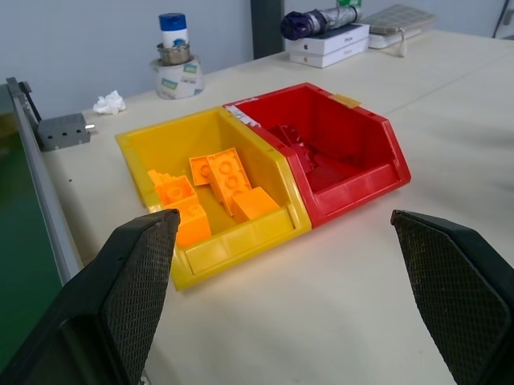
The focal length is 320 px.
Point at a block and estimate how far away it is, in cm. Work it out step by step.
Pixel: (254, 204)
Edges: (233, 211), (270, 197)
Apparent span = sqrt((270 - 233)**2 + (211 - 197)**2) = 40 px
Physical span ~ 3.6 cm
Depth = focal length * physical span / apparent span = 320 * 3.6 / 40 = 28.8 cm
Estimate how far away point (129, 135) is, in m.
0.313
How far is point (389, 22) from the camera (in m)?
0.716
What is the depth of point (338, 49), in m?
0.650
